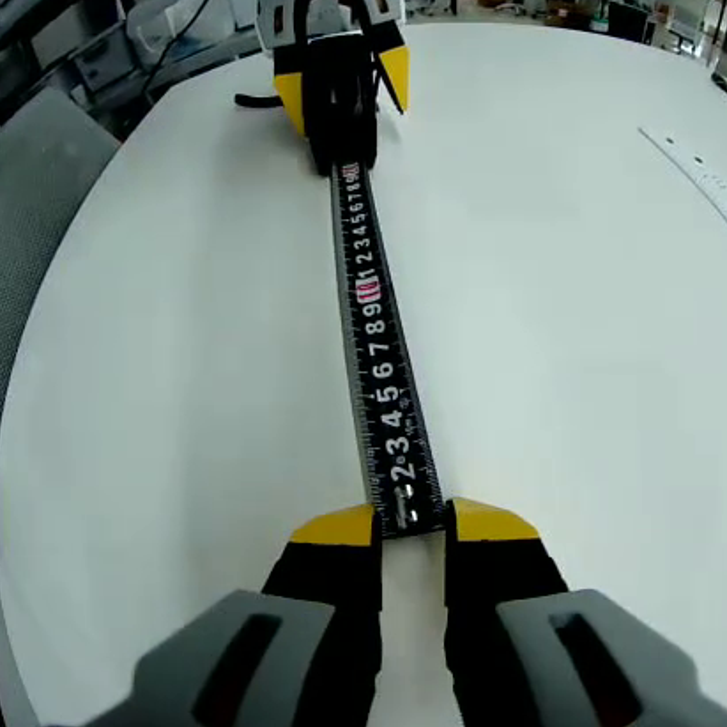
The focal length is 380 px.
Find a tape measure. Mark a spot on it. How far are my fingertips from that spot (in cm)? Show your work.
Where the fingertips would meet: pixel (428, 501), depth ≈ 12.5 cm
Tape measure: pixel (393, 439), depth ≈ 12.6 cm
Forward = object depth − fingertip depth = 12.6 − 12.5 = 0.1 cm
Right of the fingertips ≈ -1.2 cm
Down from the fingertips ≈ -2.4 cm
Distance = √(forward² + right² + down²) = √(0.1² + (-1.2)² + (-2.4)²) = 2.7 cm
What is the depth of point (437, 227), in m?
0.202
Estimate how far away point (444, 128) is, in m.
0.263
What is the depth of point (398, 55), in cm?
20.2
